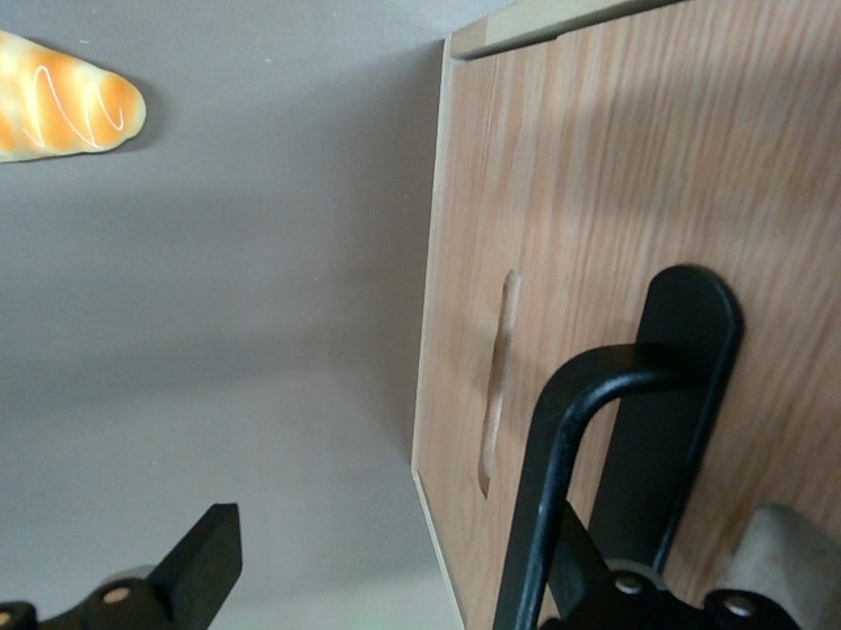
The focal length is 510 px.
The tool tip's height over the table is 22.4 centimetres.
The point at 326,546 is 0.0 centimetres above the table.
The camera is 35.3 centimetres above the table.
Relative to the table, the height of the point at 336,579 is 0.0 centimetres.
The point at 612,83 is 20.2 centimetres above the table.
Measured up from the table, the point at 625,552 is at 26.0 centimetres.
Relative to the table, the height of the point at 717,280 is 26.3 centimetres.
